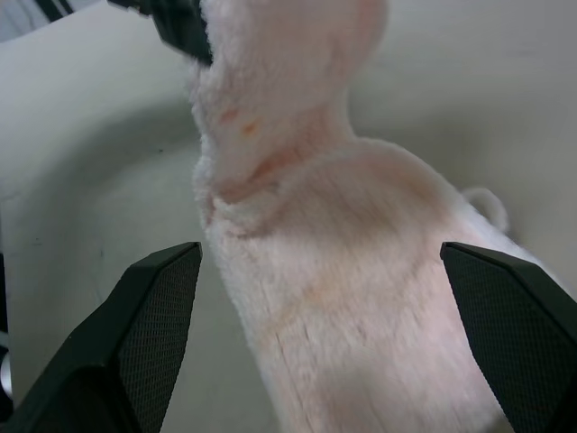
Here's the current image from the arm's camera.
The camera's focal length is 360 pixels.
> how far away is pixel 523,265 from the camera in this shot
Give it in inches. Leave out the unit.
3.1
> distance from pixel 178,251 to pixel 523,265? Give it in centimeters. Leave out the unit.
8.1
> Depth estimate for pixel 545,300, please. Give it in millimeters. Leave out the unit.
66
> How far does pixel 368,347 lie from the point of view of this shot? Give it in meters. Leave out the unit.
0.145
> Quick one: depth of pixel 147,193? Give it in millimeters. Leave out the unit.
252
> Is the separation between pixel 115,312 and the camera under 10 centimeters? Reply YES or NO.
YES.
